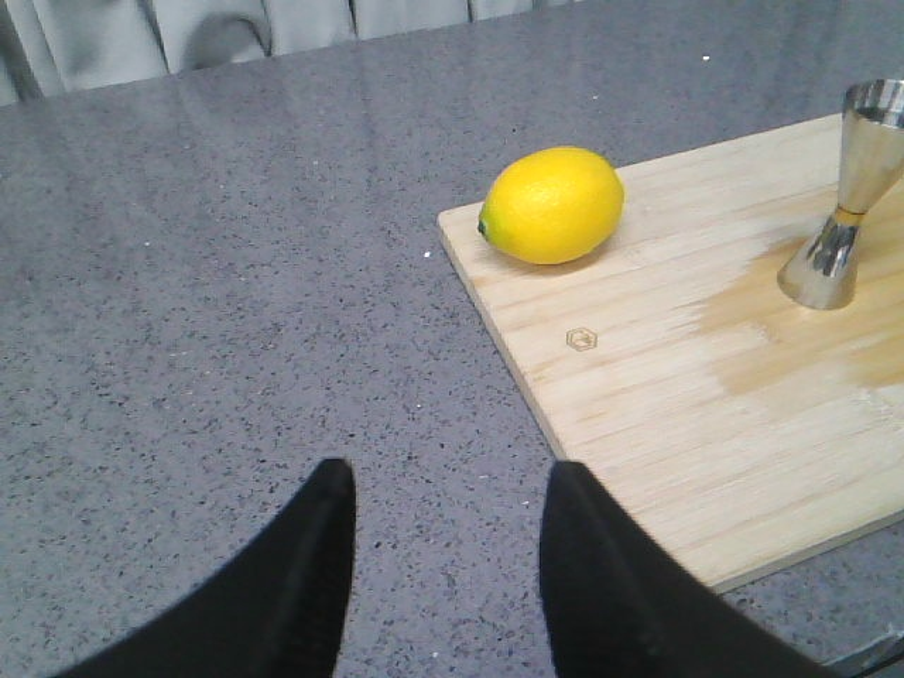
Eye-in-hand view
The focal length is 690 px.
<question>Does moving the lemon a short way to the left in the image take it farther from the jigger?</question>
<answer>yes</answer>
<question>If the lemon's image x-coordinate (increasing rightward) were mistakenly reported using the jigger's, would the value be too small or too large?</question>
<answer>too large</answer>
